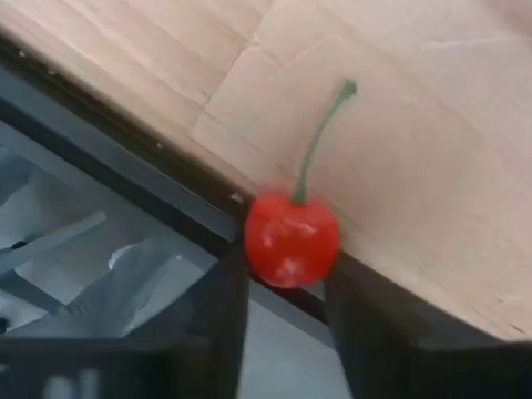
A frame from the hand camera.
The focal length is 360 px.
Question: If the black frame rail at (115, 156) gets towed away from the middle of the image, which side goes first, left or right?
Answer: left

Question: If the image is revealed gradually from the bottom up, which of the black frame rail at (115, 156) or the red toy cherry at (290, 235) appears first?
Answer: the red toy cherry

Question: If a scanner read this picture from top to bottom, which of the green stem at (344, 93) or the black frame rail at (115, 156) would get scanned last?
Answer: the black frame rail

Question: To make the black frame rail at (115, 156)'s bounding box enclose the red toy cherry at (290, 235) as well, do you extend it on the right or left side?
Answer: right

